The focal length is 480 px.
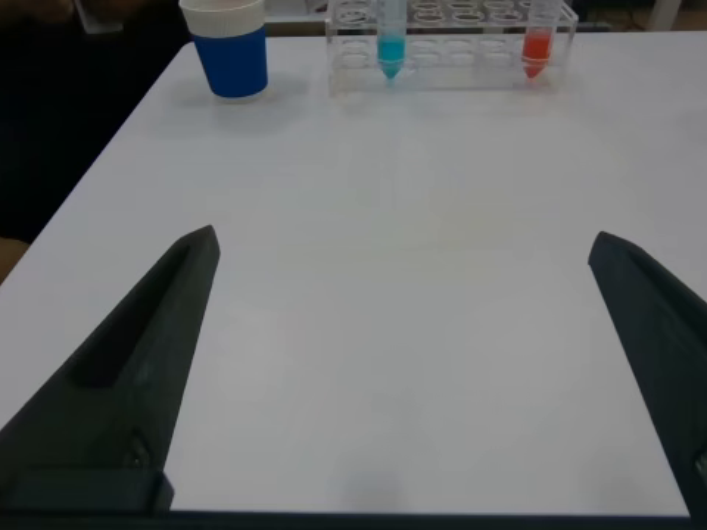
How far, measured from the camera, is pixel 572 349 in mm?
262

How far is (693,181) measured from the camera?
1.213 ft

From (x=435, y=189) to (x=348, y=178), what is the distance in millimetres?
70

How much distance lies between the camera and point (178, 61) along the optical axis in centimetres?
55.8

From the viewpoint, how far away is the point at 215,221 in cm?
35.0

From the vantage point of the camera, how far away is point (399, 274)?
0.307 metres

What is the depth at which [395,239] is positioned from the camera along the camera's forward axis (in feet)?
1.090

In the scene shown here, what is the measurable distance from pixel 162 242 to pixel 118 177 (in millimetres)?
101

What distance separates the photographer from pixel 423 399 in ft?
0.803

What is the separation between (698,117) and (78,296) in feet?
1.792

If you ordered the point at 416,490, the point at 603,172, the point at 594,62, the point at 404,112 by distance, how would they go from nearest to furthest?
the point at 416,490, the point at 603,172, the point at 404,112, the point at 594,62

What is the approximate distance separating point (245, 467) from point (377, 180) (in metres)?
0.238

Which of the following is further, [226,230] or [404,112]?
[404,112]

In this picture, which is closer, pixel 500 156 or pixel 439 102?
pixel 500 156

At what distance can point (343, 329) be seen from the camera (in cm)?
27.8

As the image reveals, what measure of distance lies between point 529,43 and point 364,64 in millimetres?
176

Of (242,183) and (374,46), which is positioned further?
(374,46)

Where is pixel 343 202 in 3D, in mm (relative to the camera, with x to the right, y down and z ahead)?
(-7, -48, 363)

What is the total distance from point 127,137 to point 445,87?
31.8 cm

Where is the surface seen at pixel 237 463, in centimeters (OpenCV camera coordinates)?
(-5.4, 9.3, 22.5)

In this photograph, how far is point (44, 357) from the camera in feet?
0.887

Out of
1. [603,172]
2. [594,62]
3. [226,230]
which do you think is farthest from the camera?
[594,62]

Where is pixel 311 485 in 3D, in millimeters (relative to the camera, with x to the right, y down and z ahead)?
(-19, 100, 216)
